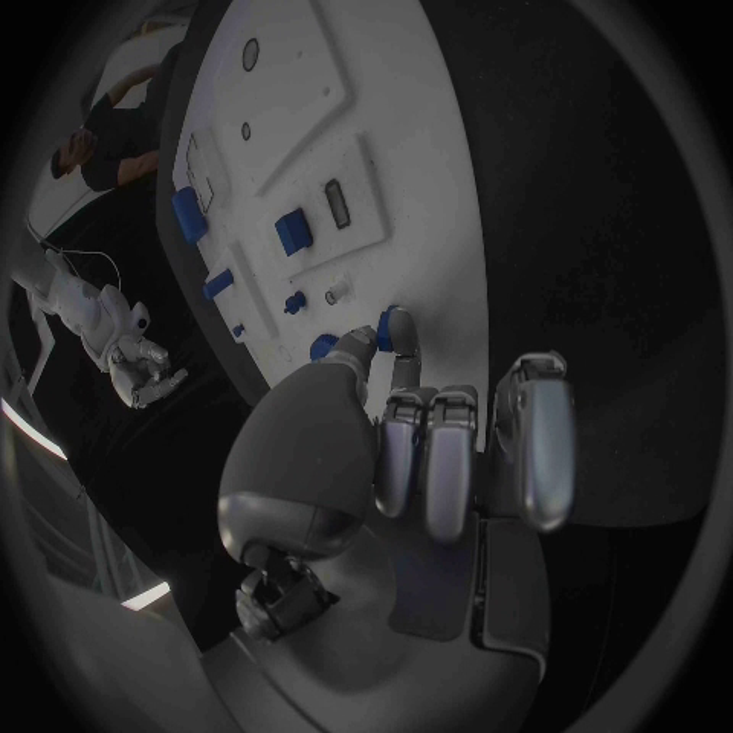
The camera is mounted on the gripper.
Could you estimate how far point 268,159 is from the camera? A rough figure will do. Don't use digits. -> Eleven centimetres.
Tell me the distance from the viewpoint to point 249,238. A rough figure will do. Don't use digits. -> Eighteen centimetres.
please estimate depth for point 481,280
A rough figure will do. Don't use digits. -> Ten centimetres.
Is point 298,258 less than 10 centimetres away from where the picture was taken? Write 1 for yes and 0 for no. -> 0
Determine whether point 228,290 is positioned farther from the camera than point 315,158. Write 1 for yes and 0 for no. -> 1
